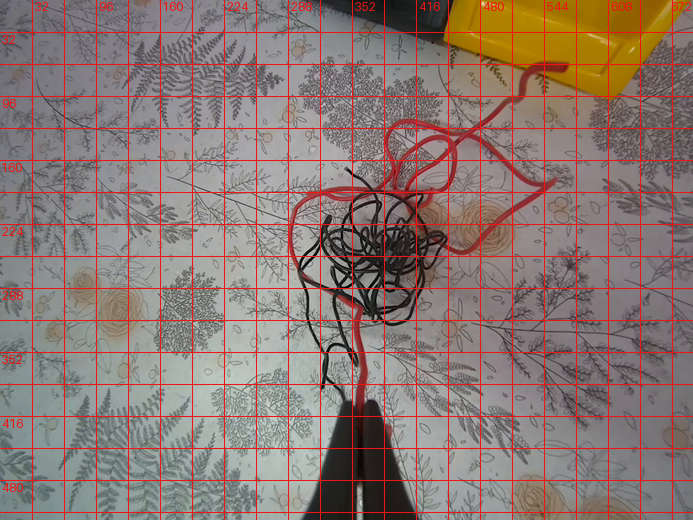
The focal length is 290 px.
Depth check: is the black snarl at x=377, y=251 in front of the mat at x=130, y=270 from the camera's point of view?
Yes.

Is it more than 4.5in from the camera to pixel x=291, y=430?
Yes.

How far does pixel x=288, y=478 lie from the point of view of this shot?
It's about 7.9in away.

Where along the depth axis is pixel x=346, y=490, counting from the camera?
Looks like 2.5in.

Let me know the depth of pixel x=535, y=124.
About 8.2in from the camera.

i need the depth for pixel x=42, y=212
Somewhere near 10.8in.

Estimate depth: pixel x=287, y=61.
It's about 10.1in away.

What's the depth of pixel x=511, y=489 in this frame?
Roughly 6.9in.

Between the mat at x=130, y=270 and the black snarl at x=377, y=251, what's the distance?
I'd say 8.0in.

